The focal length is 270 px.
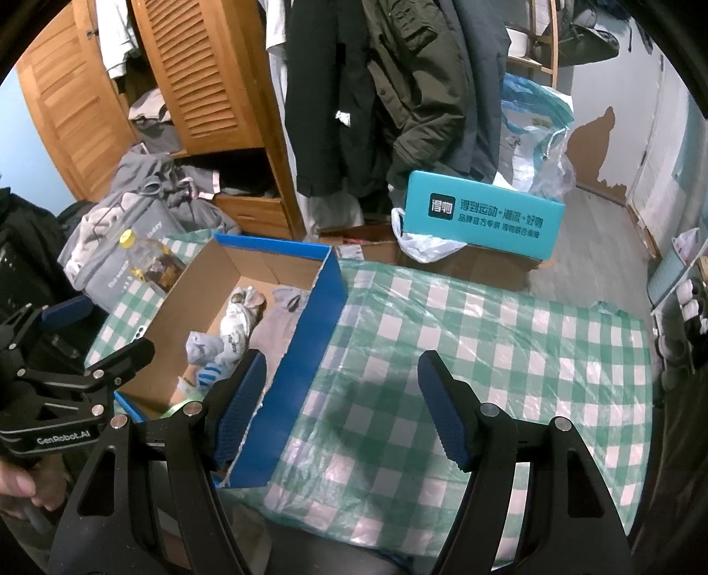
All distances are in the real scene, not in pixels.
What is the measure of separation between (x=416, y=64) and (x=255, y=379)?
1.836ft

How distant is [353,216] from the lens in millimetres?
914

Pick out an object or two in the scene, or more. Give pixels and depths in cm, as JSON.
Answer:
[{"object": "blue-edged cardboard box", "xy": [323, 310], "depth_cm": 33.8}]

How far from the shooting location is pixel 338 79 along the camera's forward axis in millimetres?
466

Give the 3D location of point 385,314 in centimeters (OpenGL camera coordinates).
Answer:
(6.2, -4.1, -39.5)

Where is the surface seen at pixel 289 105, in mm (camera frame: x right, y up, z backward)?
(-122, 412, -516)

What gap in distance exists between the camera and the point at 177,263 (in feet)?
1.42

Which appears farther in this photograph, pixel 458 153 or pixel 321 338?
pixel 458 153

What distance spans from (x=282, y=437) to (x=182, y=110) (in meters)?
0.97

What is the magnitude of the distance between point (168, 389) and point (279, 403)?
238 mm

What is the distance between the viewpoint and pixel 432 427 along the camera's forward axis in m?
0.30

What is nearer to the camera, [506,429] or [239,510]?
[506,429]

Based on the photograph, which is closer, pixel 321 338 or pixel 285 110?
pixel 321 338

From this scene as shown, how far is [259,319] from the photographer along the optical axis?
16.80 inches

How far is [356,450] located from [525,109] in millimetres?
657

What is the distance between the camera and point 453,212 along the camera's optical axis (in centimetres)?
50.0

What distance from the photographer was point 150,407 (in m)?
0.32

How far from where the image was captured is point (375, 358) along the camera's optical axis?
14.12 inches
